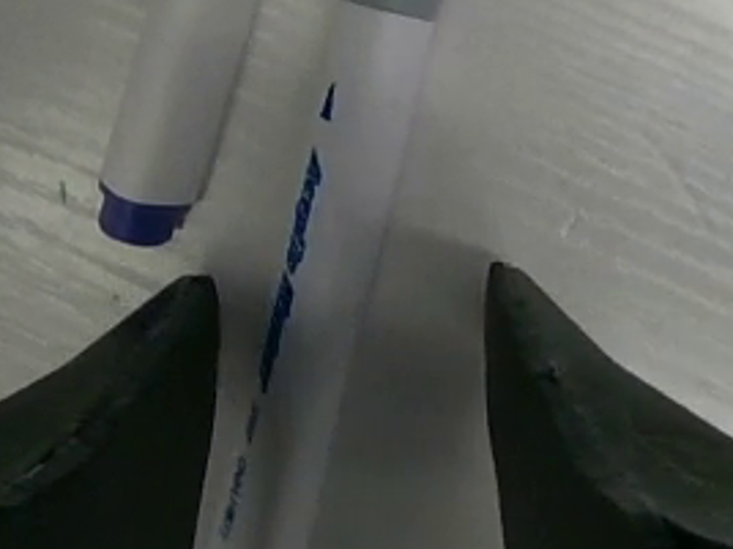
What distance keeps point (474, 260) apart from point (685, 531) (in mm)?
87

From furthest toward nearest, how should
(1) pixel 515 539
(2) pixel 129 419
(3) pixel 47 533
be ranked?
(1) pixel 515 539 → (2) pixel 129 419 → (3) pixel 47 533

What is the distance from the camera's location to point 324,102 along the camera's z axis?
0.14m

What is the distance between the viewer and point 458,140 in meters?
0.14

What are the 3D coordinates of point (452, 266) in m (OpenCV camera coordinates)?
(0.012, -0.001, 0.149)

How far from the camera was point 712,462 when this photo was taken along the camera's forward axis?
0.276ft

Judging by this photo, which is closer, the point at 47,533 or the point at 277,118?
the point at 47,533

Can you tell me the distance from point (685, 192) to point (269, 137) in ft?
0.19

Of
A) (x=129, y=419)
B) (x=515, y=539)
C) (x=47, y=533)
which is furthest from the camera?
(x=515, y=539)

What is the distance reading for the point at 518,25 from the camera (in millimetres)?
140

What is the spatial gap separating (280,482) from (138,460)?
0.05 metres

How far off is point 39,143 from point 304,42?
3.9 cm

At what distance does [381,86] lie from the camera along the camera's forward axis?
0.465 feet

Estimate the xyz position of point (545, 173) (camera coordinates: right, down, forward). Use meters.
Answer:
(0.024, -0.014, 0.145)

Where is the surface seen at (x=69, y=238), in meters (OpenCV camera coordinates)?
(-0.041, -0.005, 0.150)

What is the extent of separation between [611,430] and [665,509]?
0.79 inches

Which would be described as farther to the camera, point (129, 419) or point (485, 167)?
point (485, 167)

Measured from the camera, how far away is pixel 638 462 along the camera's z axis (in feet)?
0.28

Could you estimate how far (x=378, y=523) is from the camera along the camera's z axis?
0.523 feet

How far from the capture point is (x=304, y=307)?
0.15 meters

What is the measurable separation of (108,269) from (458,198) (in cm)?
4.9

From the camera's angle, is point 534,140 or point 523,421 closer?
point 523,421

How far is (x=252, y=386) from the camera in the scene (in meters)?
0.15
